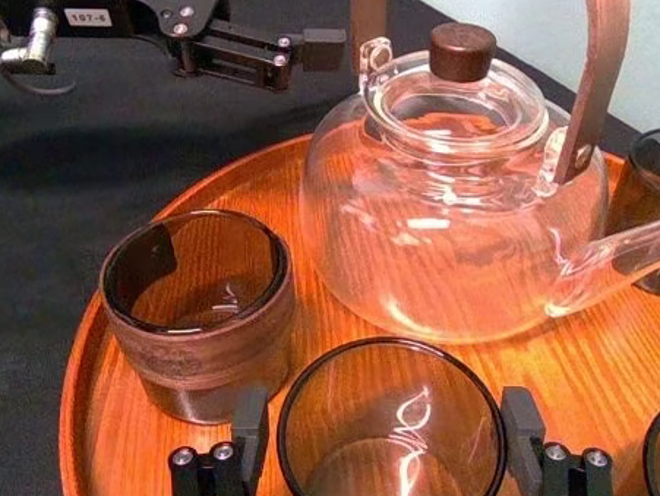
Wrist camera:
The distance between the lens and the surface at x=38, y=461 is 23.2 centimeters.
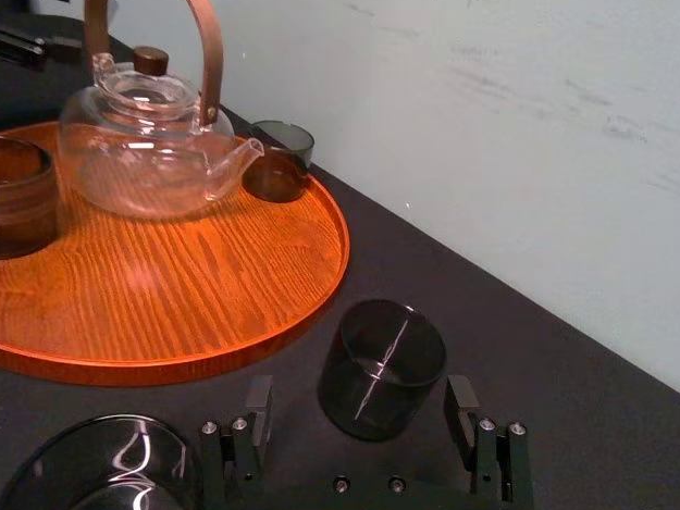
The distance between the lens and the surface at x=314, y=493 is 11.8 centimeters.
